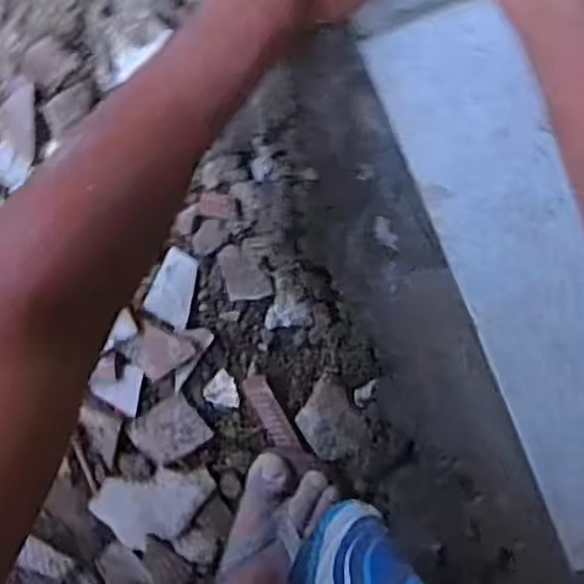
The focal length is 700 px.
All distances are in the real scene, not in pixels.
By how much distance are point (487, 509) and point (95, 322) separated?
345mm

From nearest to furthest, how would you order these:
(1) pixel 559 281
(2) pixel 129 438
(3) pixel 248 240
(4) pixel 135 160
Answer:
(4) pixel 135 160, (1) pixel 559 281, (3) pixel 248 240, (2) pixel 129 438

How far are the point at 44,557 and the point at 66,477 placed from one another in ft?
0.246

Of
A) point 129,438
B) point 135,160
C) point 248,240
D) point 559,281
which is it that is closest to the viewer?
point 135,160

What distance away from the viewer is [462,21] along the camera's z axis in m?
0.455

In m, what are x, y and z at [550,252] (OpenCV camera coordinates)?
(0.171, -0.029, 0.492)

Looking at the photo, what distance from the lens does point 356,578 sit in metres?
0.367

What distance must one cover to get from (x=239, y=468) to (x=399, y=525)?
0.137 metres

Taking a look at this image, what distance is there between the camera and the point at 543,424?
20.40 inches

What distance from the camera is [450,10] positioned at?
1.483 feet

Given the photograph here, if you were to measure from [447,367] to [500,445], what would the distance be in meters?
0.066

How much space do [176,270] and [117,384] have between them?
0.394 feet

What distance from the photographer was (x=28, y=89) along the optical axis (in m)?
0.533

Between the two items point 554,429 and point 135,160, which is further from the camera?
point 554,429

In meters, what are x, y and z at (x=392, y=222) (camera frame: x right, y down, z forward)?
(0.068, -0.049, 0.489)

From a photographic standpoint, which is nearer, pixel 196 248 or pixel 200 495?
pixel 196 248

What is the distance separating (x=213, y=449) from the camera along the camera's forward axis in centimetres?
62.2

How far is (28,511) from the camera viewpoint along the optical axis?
0.286 meters

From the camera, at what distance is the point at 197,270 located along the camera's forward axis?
0.568m

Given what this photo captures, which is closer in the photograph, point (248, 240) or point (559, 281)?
point (559, 281)

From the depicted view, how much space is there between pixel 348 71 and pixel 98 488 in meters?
0.424

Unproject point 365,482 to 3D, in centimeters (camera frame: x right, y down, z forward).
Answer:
(5.8, 15.5, 60.6)

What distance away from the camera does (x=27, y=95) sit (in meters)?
0.535
